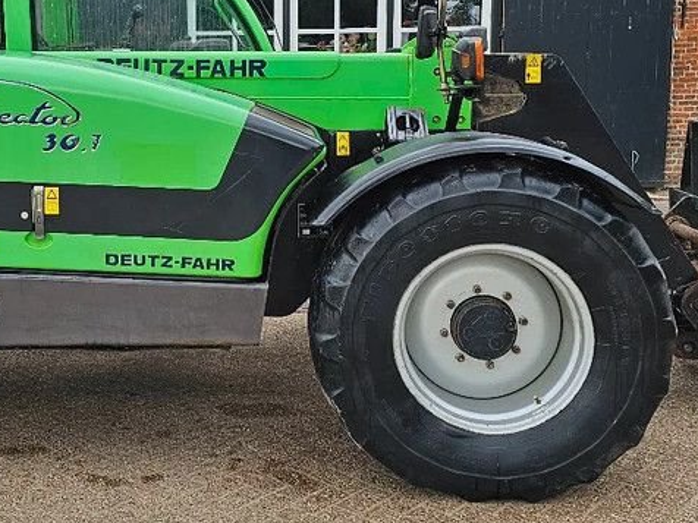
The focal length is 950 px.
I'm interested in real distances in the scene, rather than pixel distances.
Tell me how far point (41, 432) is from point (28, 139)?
1296 millimetres

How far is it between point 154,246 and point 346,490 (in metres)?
1.07

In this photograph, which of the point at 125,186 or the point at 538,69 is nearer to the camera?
the point at 125,186

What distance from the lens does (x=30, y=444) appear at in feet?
12.0

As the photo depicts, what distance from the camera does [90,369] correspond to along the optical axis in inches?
179

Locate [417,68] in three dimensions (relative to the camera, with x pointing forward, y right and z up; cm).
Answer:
(383, 27, 78)

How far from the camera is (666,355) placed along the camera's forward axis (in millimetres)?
3373

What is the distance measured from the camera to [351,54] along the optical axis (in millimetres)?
3849

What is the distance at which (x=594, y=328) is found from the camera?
3.38 m

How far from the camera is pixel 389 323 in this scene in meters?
3.24

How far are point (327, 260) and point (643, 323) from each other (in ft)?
3.42

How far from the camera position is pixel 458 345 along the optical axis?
3.39 m

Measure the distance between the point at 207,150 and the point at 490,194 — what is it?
0.95m

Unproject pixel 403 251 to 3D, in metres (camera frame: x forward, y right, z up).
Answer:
(3.22, 0.17, 0.04)

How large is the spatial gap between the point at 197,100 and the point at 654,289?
1.64 m

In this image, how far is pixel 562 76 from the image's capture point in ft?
14.2

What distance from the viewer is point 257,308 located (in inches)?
131

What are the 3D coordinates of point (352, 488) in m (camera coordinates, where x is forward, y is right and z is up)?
(3.43, 0.00, -0.78)

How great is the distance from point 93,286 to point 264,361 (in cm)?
165

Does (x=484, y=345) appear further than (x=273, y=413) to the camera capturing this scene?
No

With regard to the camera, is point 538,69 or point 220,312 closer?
point 220,312
